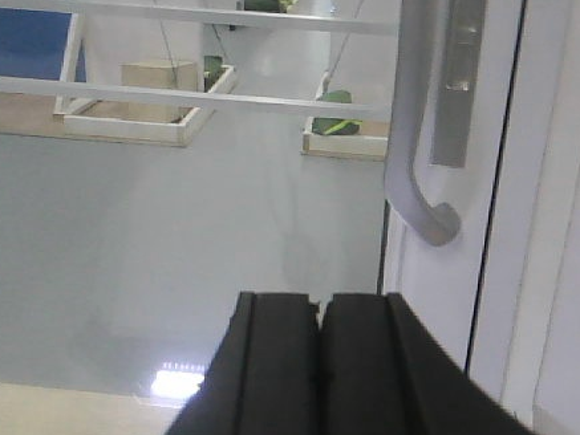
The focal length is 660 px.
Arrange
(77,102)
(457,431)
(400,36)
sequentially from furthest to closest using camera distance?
(77,102)
(400,36)
(457,431)

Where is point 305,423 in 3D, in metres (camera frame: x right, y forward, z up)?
(0.002, 0.085, -0.026)

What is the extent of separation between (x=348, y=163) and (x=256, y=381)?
45.2 cm

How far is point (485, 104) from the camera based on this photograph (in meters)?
0.476

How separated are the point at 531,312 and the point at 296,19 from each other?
31.3cm

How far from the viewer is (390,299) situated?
0.373 feet

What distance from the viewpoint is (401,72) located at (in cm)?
43.8

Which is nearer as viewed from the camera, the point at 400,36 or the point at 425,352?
the point at 425,352

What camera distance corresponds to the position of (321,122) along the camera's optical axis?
1.718ft

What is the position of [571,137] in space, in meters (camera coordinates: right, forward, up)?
(0.212, 0.488, 0.061)

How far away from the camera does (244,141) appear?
52.9 centimetres

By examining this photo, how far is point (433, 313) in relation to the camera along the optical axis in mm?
562

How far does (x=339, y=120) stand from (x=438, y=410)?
0.451m

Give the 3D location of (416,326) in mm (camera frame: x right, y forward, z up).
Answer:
(20, 106, -17)

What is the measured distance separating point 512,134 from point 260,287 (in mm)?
256

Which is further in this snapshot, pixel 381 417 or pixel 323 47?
pixel 323 47

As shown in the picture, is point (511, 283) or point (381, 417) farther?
point (511, 283)

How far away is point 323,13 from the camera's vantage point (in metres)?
0.497

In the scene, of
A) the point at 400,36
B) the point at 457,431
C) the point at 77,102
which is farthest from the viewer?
the point at 77,102

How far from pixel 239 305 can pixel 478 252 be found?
447mm

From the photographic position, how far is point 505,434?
79 mm

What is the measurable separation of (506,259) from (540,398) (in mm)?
150

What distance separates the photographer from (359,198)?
0.546 m
